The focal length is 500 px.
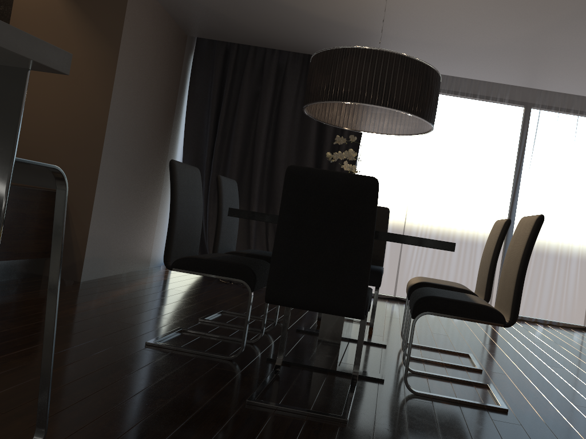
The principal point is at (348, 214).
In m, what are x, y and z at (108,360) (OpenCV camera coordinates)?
(-1.07, 0.65, 2.25)

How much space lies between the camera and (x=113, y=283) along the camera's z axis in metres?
4.12

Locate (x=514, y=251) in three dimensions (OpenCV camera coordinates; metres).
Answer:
(0.86, 0.19, 2.61)

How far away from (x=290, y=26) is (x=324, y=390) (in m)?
3.48

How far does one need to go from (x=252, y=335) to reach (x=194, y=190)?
967 mm

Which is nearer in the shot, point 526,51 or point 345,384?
point 345,384

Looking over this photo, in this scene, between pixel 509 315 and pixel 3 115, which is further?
pixel 509 315

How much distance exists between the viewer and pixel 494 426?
2.18 metres

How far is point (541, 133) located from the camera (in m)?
5.77

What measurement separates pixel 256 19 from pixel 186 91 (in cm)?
143

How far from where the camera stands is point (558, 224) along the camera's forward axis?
5.73 m

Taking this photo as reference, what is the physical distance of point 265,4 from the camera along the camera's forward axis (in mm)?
4252

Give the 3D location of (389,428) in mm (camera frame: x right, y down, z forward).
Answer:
(163, 841, 1976)

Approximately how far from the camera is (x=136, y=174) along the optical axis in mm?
4651

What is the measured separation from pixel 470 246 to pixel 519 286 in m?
3.37

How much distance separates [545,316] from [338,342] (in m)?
3.89

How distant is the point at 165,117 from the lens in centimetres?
511

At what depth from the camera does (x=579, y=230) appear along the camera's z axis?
18.8 ft

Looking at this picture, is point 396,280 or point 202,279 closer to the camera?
point 202,279

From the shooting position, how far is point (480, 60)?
476 cm

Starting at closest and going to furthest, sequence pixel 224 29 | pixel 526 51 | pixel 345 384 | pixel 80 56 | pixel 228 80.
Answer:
1. pixel 345 384
2. pixel 80 56
3. pixel 526 51
4. pixel 224 29
5. pixel 228 80

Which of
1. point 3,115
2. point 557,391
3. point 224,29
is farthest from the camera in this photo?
point 224,29

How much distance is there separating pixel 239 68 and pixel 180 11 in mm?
1045
